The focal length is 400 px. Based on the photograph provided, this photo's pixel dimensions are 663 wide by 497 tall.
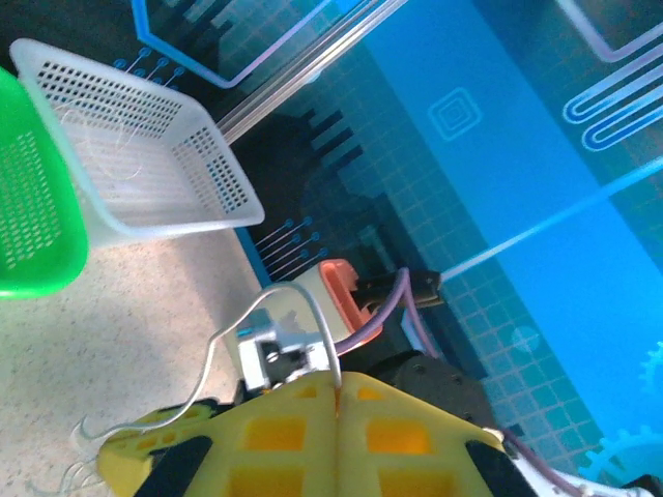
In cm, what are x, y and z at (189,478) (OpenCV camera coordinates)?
(-1.9, 3.1, 5.4)

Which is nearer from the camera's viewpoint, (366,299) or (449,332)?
(366,299)

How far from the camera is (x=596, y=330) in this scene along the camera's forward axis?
629 mm

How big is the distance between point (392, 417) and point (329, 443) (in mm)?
13

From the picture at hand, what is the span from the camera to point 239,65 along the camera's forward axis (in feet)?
2.473

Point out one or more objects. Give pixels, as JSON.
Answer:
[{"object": "thin whitish cable", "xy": [310, 302]}]

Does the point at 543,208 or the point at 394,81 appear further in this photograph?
the point at 394,81

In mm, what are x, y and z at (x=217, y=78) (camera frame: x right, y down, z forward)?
(-216, -320, 757)

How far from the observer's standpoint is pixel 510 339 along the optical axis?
68.0 centimetres

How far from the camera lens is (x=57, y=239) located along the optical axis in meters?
0.386

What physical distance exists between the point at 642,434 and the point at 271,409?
2.505 feet

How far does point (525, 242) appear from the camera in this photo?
0.669 metres

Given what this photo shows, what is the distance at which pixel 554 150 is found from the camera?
2.133ft

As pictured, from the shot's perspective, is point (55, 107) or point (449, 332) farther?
point (449, 332)

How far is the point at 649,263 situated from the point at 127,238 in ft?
2.389

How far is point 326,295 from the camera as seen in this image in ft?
1.817

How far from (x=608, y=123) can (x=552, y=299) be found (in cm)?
28.8

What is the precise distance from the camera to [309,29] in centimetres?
75.4
